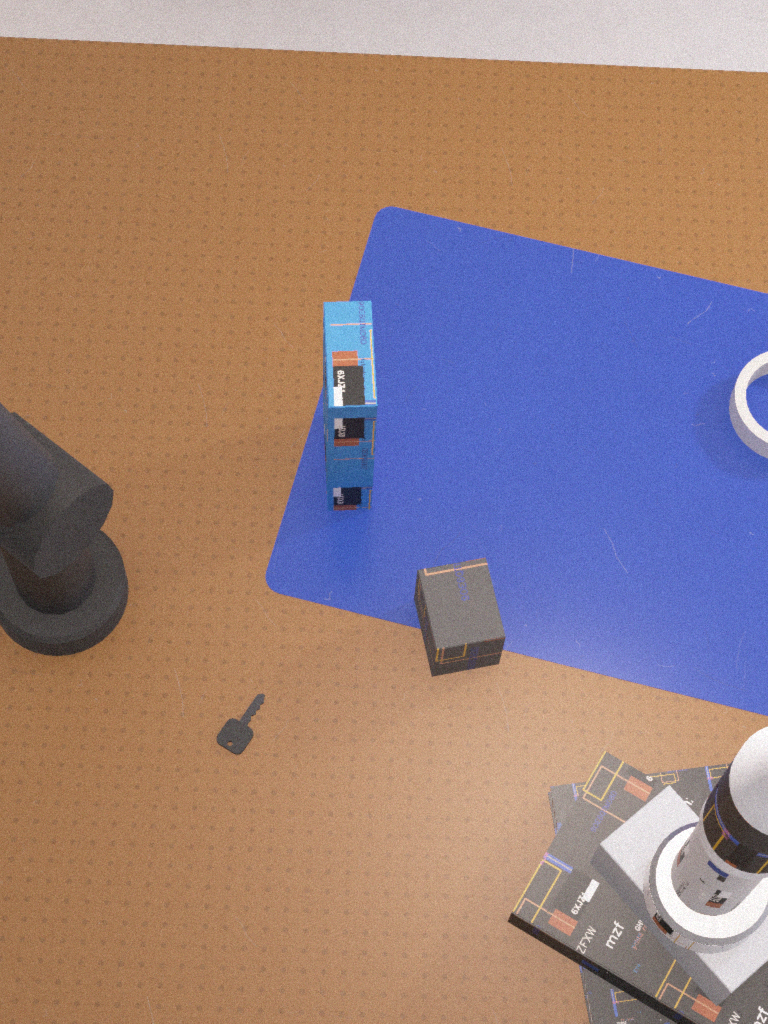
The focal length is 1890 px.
Estimate the distance from the camera to pixel column 643, row 604.
A: 4.9 feet B: 2.7 feet
Answer: A
If you stretched a string from pixel column 622, row 887 straight to the box seen at column 459, row 617, how long would it be?
A: 0.8 feet B: 1.6 feet
Answer: A
Where along the depth axis is the key seen at column 239, row 729, counting from the camera?
A: 4.8 feet B: 7.6 feet C: 3.0 feet D: 12.2 feet
Answer: A
What's the depth to the box seen at column 459, row 617?
A: 9.2 feet B: 35.5 feet C: 4.7 feet D: 18.1 feet
Answer: C
please estimate depth for pixel column 704, row 851
A: 2.1 feet B: 3.8 feet C: 7.1 feet D: 1.1 feet
Answer: B
Let me know the depth of pixel column 622, row 887.
A: 4.4 feet B: 1.3 feet C: 0.7 feet D: 2.4 feet
Answer: A
Looking at this photo, what's the depth of pixel column 758, row 893?
A: 8.4 feet B: 4.2 feet
Answer: B
I'm wondering how far the key seen at column 239, row 729 is from pixel column 613, row 996.
A: 0.6 feet B: 1.1 feet
Answer: B
